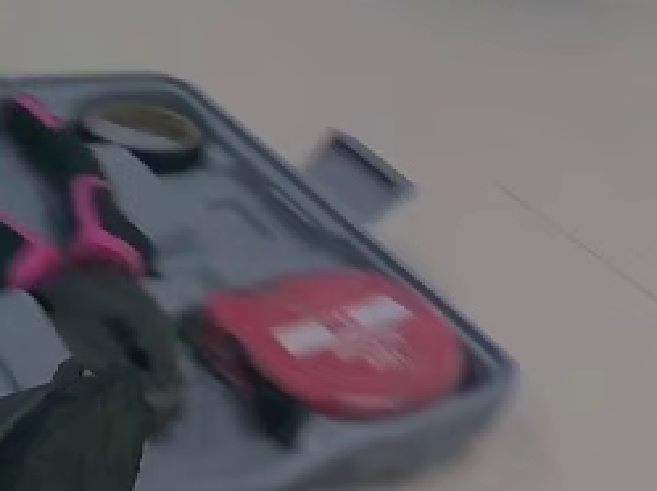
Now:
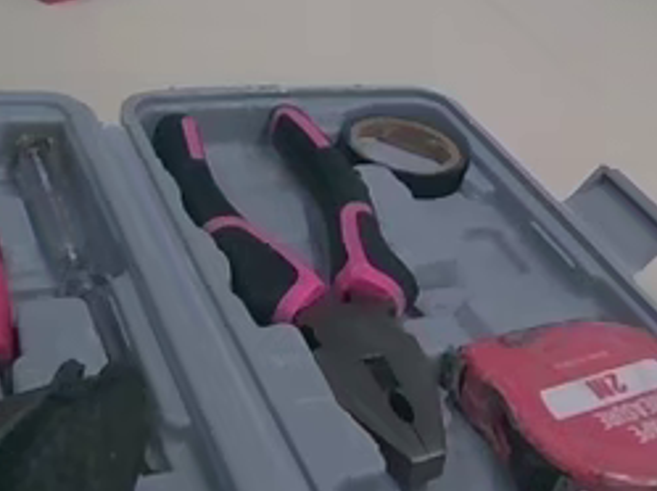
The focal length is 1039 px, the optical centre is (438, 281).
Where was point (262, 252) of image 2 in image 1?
out of view
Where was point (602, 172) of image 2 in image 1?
[333, 137]
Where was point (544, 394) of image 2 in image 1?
[281, 336]
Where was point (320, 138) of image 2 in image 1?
[52, 122]
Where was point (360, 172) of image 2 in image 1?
[94, 151]
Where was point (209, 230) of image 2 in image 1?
out of view
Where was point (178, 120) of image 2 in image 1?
out of view
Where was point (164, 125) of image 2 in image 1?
out of view
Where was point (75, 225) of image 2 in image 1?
out of view
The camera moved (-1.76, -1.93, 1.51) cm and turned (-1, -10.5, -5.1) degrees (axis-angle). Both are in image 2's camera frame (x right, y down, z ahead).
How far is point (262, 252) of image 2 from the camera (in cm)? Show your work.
Match in image 1: out of view, so can't triangulate
Depth by eye ≈ 27.1 cm
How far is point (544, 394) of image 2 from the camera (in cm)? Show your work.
Match in image 1: (281, 336)
Lens distortion: small
With the camera's turn undone = (281, 336) rotated by (1, 10.5, 5.1) degrees = (469, 312)
Parallax in y = 312 - 394 = -82 px
Pixels from centre = 312 - 281 = 31 px
Depth = (focal length × move down - pixels from centre × move ahead) / parallax = (1039 × (-1.93) - 31 × 1.51) / (-82) = (-2005.27 - 46.81) / (-82) = -2052.08 / (-82) = 25.0 cm
